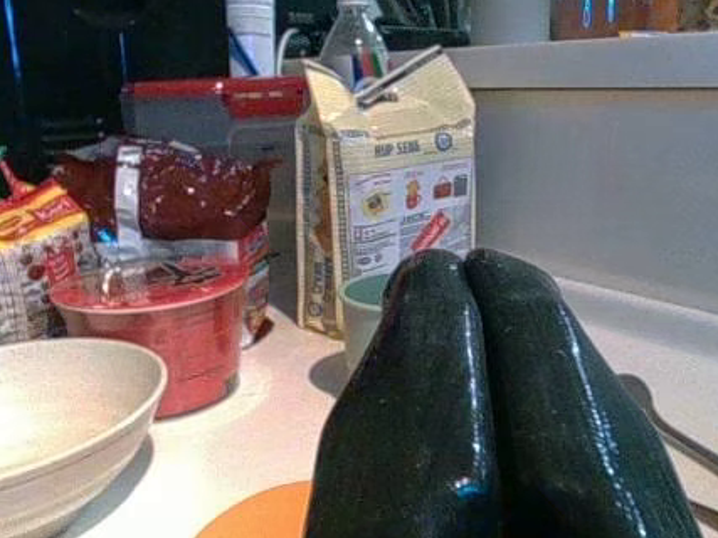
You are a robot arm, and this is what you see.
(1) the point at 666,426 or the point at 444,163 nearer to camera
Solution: The point at 666,426.
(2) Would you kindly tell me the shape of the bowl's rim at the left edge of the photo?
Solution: The bowl's rim is round, though part of it is out of view.
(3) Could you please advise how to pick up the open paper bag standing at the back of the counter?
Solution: Keep it upright and grip gently.
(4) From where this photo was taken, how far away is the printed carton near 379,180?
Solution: 0.55 m.
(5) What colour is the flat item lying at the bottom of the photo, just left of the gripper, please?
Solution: Orange.
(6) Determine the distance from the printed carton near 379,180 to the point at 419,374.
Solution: 0.50 m.
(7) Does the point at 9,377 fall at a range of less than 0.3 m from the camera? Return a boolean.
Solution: False
